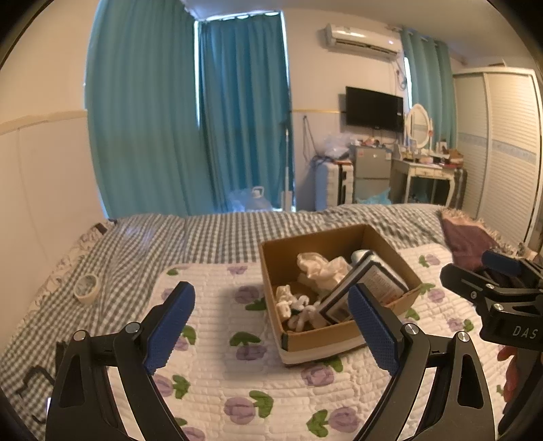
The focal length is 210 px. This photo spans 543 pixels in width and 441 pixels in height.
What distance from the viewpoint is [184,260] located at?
47.8 centimetres

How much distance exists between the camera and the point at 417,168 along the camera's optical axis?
163.7 centimetres

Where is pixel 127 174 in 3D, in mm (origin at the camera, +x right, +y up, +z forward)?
(-717, 271, 861)

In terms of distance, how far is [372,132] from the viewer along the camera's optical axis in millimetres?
1895

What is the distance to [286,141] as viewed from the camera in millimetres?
2074

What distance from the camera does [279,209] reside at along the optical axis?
2333mm

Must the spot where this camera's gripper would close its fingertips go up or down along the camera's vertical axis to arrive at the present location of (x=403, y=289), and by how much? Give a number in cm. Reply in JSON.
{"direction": "down", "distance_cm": 4.9}

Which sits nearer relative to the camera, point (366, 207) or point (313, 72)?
point (366, 207)

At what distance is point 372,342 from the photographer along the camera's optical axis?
8.1 cm

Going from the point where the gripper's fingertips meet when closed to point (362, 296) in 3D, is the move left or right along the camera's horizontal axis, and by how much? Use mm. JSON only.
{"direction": "right", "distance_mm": 49}

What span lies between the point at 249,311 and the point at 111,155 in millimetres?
910

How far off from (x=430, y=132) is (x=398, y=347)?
9.108 feet

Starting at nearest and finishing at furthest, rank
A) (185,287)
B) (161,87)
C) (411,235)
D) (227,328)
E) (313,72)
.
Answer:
(185,287) < (227,328) < (411,235) < (161,87) < (313,72)

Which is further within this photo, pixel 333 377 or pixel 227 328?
pixel 227 328

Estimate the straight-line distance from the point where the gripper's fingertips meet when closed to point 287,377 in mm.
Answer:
213

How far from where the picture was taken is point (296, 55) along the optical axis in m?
1.613

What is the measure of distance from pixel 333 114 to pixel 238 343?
2192mm

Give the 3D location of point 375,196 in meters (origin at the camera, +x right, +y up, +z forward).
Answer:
(0.895, 0.262, 1.589)

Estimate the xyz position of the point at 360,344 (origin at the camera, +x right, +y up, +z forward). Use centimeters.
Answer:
(13.5, -17.1, 25.4)

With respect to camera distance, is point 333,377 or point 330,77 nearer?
point 333,377

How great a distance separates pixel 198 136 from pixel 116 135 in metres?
1.195

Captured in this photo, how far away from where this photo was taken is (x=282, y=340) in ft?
0.703

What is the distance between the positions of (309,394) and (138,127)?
1.298m

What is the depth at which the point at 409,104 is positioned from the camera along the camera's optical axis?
1.680 m

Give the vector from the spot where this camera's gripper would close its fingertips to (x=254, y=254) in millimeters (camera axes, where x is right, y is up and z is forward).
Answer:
(-35, -27, 359)

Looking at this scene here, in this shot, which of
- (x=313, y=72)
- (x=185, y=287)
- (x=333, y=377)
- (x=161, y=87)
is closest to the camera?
(x=185, y=287)

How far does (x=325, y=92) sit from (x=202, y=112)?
128.6 cm
